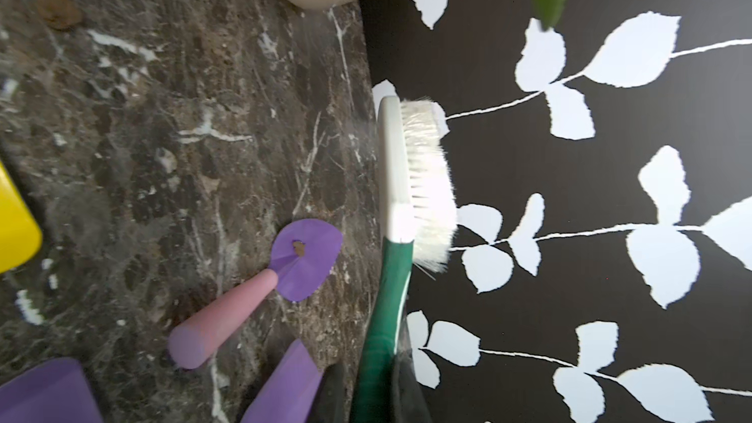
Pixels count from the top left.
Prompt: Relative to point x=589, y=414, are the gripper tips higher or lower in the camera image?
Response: Higher

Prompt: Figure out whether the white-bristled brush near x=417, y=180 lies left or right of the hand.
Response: Right

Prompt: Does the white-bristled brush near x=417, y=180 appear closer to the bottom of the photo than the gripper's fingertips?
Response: No

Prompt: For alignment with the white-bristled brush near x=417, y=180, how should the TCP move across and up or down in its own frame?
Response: 2 centimeters right; 3 centimeters up

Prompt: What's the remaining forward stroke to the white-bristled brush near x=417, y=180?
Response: 6 centimeters

